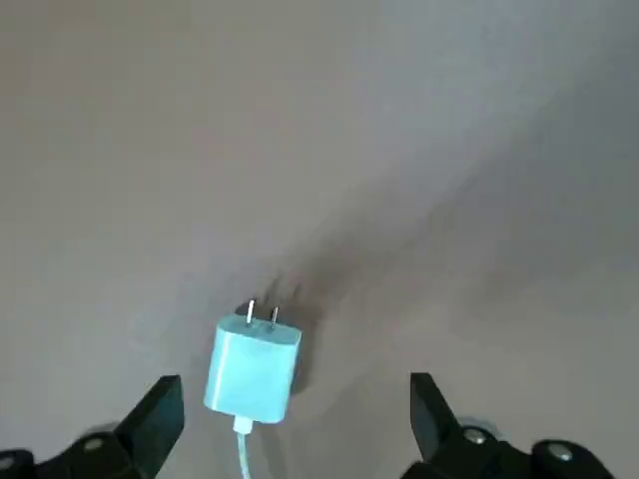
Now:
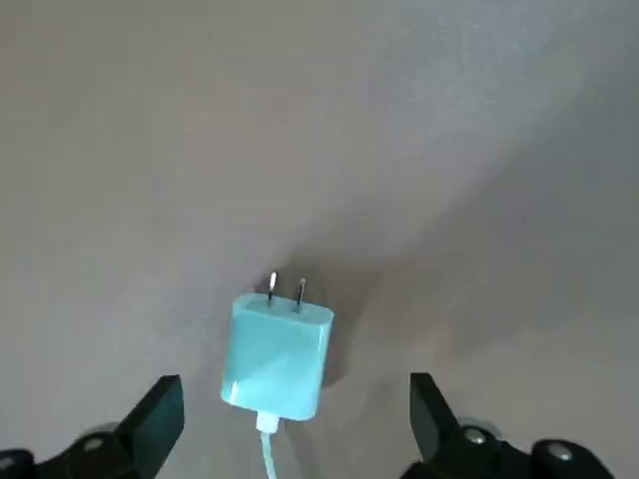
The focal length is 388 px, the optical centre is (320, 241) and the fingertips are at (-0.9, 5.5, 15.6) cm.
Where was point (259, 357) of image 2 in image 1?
[237, 372]
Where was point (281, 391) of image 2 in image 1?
[255, 400]
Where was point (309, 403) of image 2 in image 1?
[279, 409]
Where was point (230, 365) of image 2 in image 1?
[213, 377]
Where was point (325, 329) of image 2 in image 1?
[293, 349]
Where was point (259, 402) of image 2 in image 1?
[236, 408]
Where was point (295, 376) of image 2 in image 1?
[267, 388]
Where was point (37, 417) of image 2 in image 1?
[35, 419]
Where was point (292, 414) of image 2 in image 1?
[264, 418]
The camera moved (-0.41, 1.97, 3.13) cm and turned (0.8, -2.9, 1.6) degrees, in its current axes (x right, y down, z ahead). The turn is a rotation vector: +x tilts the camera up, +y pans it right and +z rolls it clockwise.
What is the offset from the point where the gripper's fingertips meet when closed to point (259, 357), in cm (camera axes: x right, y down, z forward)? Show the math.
In image 1: (237, 372)
Lens distortion: small
Corrected for the turn = (237, 372) rotated by (-0.8, 2.9, -1.6) degrees = (261, 379)
Shift in y = 379 - 357 = 22 px
Pixels from centre = 379 - 241 = 138 px
Depth = (focal length * move down - pixels from centre * move ahead) / shift = (388 * 1.97 - 138 * 3.13) / 22 = (764.36 - 431.94) / 22 = 332.42 / 22 = 15.1 cm
Right of the camera = (x - centre x) * depth / focal length = (259 - 320) * 15.1 / 388 = -2.4 cm
Down from the camera = (y - centre y) * depth / focal length = (357 - 241) * 15.1 / 388 = 4.5 cm
From the fingertips = (right, down, depth) - fingertips = (-2.4, 4.5, 15.1) - (-0.9, 5.5, 15.6) = (-1.5, -1.0, -0.5) cm
If I closed now, would that point be between the fingertips? yes
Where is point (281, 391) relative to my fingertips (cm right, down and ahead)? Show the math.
In image 1: (255, 400)
Lens distortion: small
Corrected for the turn = (255, 400) rotated by (-0.8, 2.9, -1.6) degrees = (279, 407)
Shift in y = 407 - 391 = 16 px
Pixels from centre = 407 - 241 = 166 px
Depth = (focal length * move down - pixels from centre * move ahead) / shift = (388 * 1.97 - 166 * 3.13) / 16 = (764.36 - 519.58) / 16 = 244.78 / 16 = 15.3 cm
Right of the camera = (x - centre x) * depth / focal length = (281 - 320) * 15.3 / 388 = -1.5 cm
Down from the camera = (y - centre y) * depth / focal length = (391 - 241) * 15.3 / 388 = 5.9 cm
From the fingertips = (right, down, depth) - fingertips = (-1.5, 5.9, 15.3) - (-0.9, 5.5, 15.6) = (-0.6, 0.4, -0.3) cm
If I closed now, would that point be between the fingertips? yes
